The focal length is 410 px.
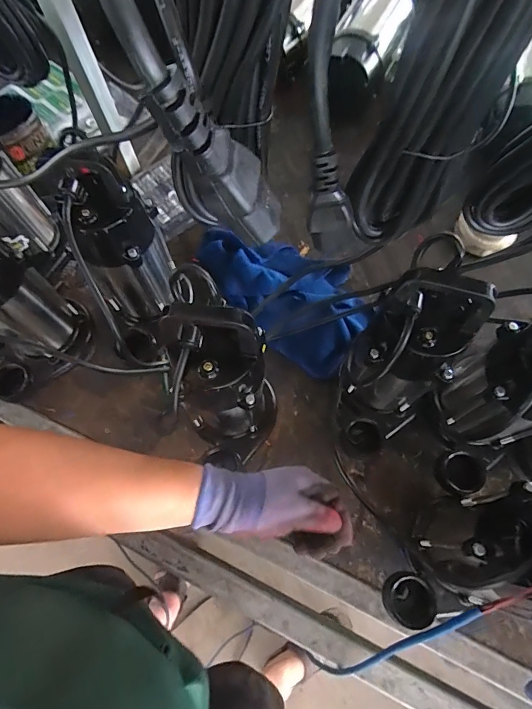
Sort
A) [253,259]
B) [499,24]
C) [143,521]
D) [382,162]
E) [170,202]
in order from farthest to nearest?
[170,202] > [253,259] > [143,521] > [382,162] > [499,24]

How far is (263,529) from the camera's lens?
0.387 meters

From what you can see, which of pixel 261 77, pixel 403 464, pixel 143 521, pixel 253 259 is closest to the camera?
pixel 261 77

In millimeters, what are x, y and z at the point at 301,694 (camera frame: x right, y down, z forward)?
(98, 931, 1112)

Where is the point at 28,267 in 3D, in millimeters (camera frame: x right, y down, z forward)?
(-277, -102, 474)

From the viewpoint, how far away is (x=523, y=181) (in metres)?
0.276

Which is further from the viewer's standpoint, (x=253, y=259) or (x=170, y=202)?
(x=170, y=202)

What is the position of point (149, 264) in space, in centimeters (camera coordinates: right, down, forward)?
(-14.6, -11.2, 50.7)

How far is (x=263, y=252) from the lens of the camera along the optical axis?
706mm

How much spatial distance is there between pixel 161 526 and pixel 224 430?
155mm

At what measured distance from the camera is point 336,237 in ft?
0.737

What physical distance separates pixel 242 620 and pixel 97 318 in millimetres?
1019

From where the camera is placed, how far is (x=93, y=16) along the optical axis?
2.924 ft

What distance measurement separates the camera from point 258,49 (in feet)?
0.654

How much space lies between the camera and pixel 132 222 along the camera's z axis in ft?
1.462

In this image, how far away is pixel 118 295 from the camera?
1.928 ft

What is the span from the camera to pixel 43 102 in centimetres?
85.6

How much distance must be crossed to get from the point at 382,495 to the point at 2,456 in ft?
1.505

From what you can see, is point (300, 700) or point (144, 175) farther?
point (300, 700)

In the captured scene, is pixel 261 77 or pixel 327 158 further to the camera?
pixel 261 77

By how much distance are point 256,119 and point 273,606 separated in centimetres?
54.2

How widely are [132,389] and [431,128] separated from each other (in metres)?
0.537

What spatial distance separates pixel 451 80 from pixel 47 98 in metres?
0.941
